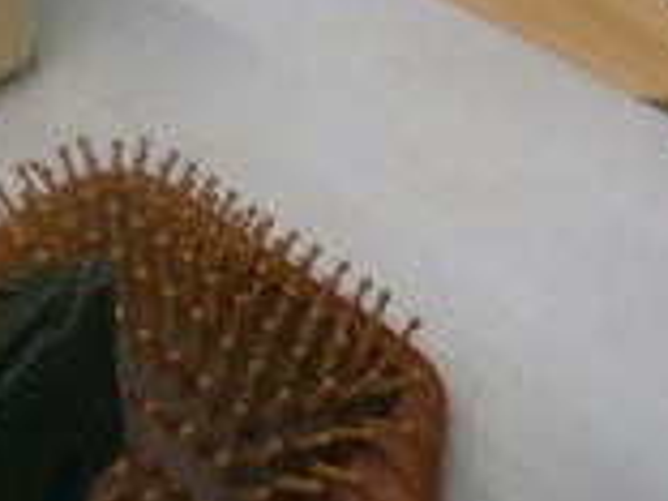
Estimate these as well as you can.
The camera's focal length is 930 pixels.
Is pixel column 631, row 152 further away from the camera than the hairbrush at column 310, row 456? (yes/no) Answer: Yes.
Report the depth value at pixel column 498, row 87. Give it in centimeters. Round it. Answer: It's roughly 31 centimeters from the lens.
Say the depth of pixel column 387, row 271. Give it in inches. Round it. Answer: Around 10 inches.
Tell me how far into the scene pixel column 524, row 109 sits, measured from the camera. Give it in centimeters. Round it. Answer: It's 31 centimeters away.
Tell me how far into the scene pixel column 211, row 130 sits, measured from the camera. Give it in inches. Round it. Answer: About 12 inches from the camera.
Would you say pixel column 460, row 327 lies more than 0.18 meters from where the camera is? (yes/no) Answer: Yes.
